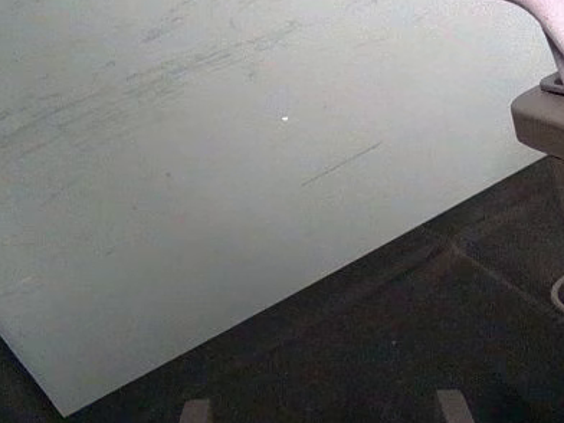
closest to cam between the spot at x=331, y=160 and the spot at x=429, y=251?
The spot at x=429, y=251.
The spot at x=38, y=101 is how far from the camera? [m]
0.608m.
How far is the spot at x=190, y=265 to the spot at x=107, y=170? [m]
0.158m.
